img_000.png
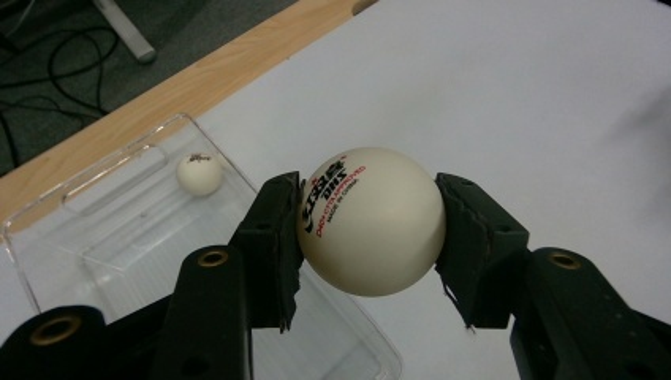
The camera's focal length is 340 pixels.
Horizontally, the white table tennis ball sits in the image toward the left.
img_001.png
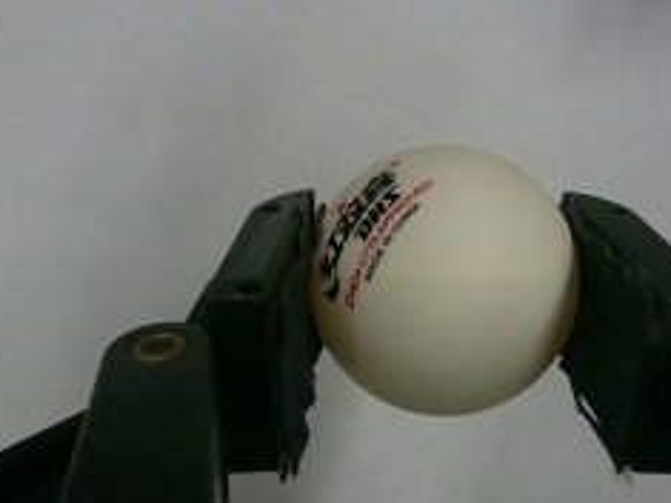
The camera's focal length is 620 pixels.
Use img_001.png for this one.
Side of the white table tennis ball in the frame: right.
